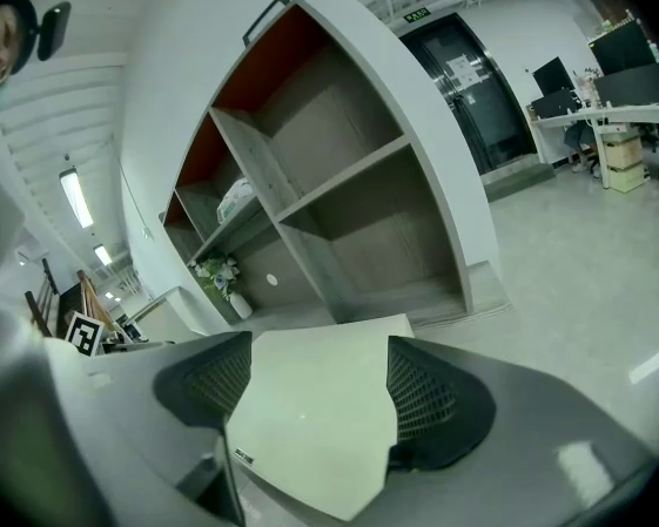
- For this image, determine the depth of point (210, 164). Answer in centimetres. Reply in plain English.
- From the lens, point (210, 164) is about 42.8 cm away.
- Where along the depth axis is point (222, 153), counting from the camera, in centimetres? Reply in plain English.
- The picture puts point (222, 153) at a depth of 41.3 cm.
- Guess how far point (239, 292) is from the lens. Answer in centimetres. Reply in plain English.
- The camera sees point (239, 292) at a depth of 73.9 cm.
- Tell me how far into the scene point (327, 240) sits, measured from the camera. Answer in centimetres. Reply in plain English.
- The range from the camera to point (327, 240) is 42.4 cm.
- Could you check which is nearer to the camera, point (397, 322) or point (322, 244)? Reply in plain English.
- In the comparison between point (397, 322) and point (322, 244), the closer to the camera is point (397, 322).
